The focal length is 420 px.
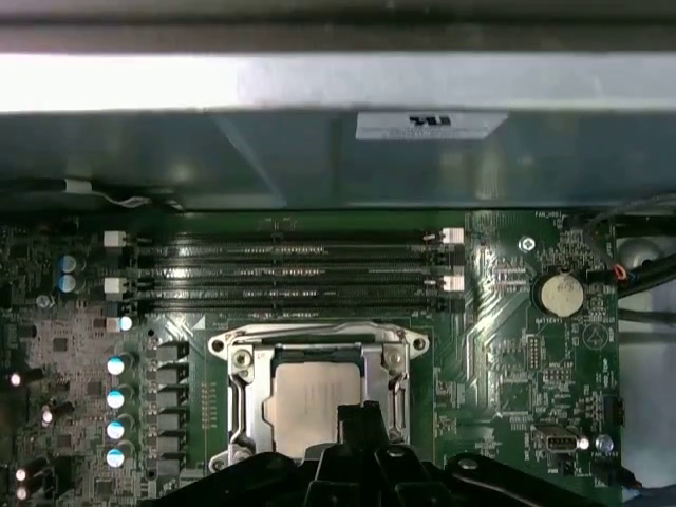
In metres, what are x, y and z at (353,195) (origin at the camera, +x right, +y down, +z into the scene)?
(0.007, -0.025, 0.167)

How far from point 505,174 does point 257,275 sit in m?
0.115

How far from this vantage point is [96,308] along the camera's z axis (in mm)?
196

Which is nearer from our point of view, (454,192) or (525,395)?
(454,192)

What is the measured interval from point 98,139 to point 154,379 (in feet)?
0.418

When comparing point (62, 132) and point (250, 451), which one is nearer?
point (62, 132)

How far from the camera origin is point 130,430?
0.634 feet

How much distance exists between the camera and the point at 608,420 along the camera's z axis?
19.4 cm

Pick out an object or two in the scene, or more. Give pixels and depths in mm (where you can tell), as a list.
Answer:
- coin battery (558, 293): 193 mm
- cpu cover (246, 396): 190 mm
- thin wire lever (318, 332)

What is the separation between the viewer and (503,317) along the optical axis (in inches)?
7.78

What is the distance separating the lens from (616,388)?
197 millimetres

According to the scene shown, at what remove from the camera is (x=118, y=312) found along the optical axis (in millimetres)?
178

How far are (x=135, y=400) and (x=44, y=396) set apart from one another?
4.3 centimetres

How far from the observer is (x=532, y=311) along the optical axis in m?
0.198

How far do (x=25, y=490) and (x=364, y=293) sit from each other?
0.172 metres

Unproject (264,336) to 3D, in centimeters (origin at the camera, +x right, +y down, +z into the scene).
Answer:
(-3.3, 3.6, 19.3)

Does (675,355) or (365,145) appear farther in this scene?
(675,355)

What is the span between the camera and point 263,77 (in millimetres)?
49
